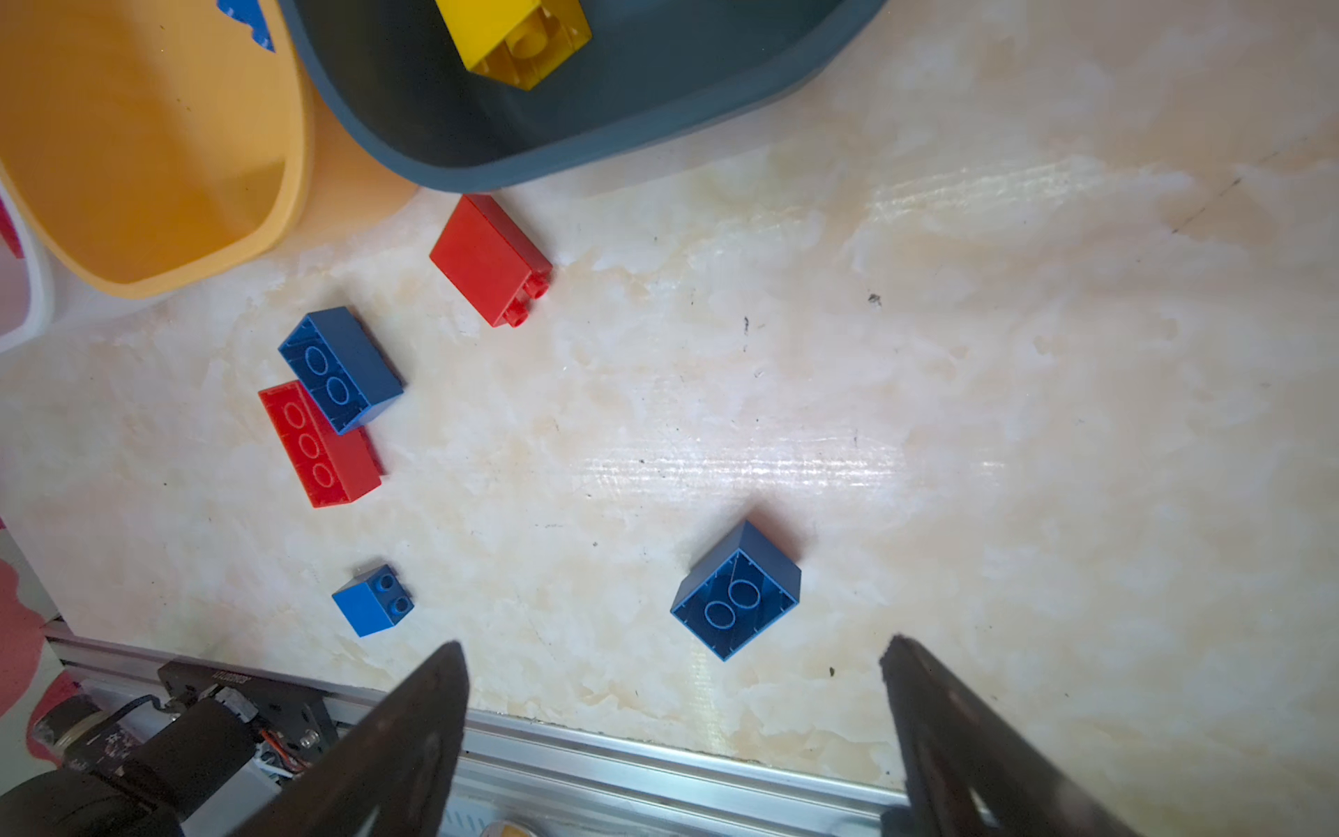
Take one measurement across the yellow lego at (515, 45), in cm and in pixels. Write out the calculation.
Real size ≈ 4.1 cm
Endpoints: (455, 45), (584, 45)
Apparent size = 584 - 455 = 129 px
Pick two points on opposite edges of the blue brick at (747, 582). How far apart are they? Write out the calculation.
Real size ≈ 5.1 cm
Endpoints: (696, 634), (779, 551)
Apparent size = √((779 - 696)² + (634 - 551)²) = 117 px
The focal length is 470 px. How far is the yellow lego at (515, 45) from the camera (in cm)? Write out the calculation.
Distance = focal length × real size / apparent size = 470 × 4.1 / 129 = 14.9 cm
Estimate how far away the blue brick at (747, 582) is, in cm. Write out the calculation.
Distance = focal length × real size / apparent size = 470 × 5.1 / 117 = 20.5 cm
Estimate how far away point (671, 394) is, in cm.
19.8
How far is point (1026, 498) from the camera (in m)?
0.169
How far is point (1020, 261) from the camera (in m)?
0.148
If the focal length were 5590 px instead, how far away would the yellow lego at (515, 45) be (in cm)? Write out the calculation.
Distance = focal length × real size / apparent size = 5590 × 4.1 / 129 = 177.7 cm
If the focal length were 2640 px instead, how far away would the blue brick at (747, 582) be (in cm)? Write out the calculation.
Distance = focal length × real size / apparent size = 2640 × 5.1 / 117 = 115.1 cm
